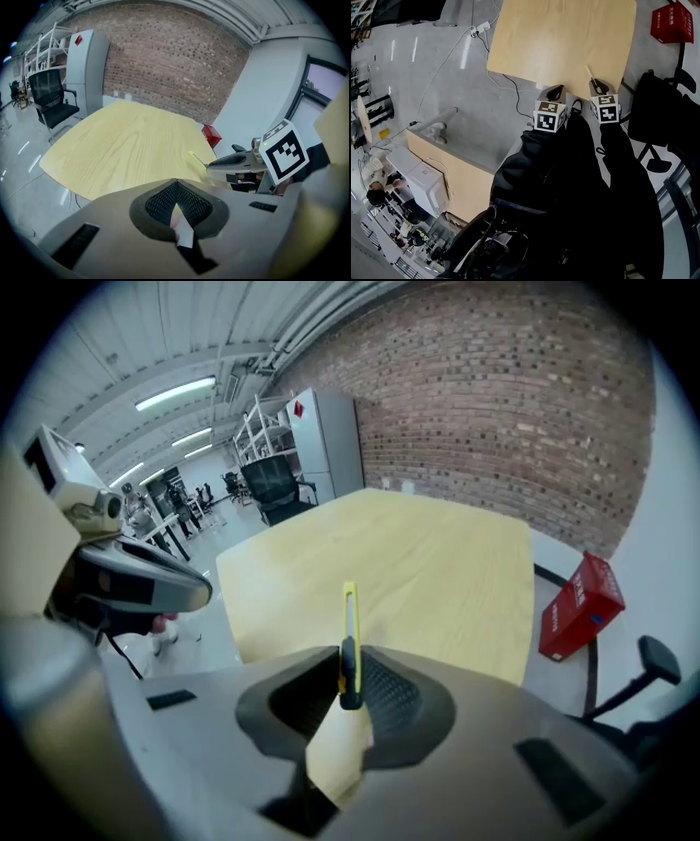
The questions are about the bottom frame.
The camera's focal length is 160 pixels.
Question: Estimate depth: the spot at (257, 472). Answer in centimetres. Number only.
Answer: 128.3

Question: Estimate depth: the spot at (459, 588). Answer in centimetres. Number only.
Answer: 19.9

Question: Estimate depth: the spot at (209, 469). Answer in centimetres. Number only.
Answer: 380.4

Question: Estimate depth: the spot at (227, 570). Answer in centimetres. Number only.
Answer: 31.2

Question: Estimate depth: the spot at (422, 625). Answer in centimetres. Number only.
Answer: 17.1

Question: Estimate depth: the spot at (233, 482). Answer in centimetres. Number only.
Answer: 418.4

